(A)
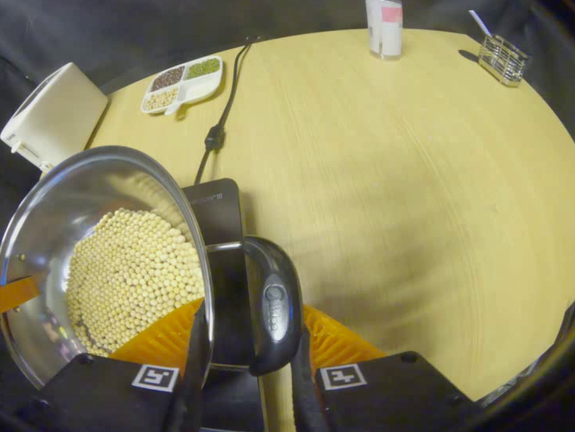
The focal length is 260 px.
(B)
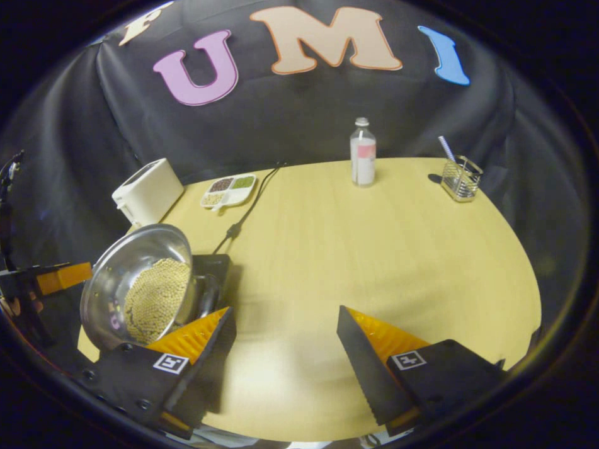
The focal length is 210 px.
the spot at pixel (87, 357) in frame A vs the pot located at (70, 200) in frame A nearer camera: the spot at pixel (87, 357) in frame A
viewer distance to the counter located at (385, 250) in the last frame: 33.9cm
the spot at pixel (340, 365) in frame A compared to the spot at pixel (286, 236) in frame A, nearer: the spot at pixel (340, 365) in frame A
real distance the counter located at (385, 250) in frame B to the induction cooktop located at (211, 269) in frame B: 30.4cm
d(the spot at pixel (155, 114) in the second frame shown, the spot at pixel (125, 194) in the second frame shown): 36.9cm
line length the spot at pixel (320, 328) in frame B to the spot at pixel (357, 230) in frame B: 22.0cm
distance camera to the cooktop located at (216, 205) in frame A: 21.8cm
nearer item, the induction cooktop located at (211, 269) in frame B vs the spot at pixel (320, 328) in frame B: the spot at pixel (320, 328) in frame B
